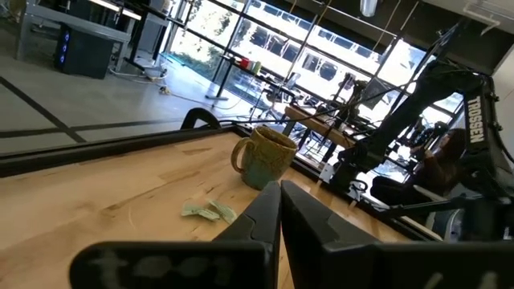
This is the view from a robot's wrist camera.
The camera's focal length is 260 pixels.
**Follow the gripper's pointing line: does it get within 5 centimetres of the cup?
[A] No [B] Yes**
A

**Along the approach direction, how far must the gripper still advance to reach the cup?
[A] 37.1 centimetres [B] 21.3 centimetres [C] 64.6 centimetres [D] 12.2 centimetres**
A

